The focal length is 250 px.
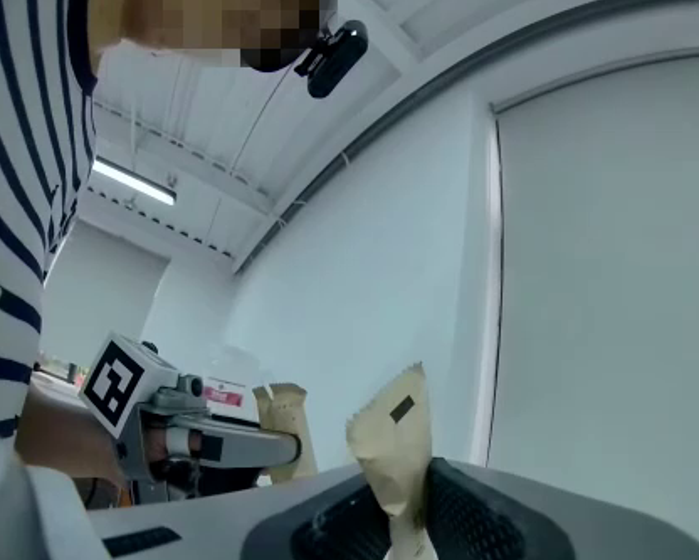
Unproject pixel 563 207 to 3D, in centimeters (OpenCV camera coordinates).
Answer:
(55.8, -22.8, 53.8)

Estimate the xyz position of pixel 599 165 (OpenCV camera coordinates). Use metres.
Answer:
(0.667, -0.374, 0.494)

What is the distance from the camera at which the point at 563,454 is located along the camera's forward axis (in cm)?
28.3

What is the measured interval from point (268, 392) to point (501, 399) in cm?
48.8

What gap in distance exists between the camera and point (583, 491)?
0.22 m

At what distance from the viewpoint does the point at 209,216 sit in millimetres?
3179

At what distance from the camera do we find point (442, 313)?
0.50m

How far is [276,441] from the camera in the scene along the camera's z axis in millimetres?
177

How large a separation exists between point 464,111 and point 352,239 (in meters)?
0.68

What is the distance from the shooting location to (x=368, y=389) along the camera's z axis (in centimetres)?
57.7

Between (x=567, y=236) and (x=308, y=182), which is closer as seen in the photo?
(x=567, y=236)

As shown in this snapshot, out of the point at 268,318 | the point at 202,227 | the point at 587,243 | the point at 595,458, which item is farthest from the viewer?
the point at 202,227

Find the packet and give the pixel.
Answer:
(394, 459)

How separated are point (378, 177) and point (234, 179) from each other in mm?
1828

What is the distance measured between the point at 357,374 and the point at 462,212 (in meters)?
0.50

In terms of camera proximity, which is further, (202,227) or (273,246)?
(202,227)

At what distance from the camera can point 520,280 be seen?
0.55 meters

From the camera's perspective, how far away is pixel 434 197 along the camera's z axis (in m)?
0.74
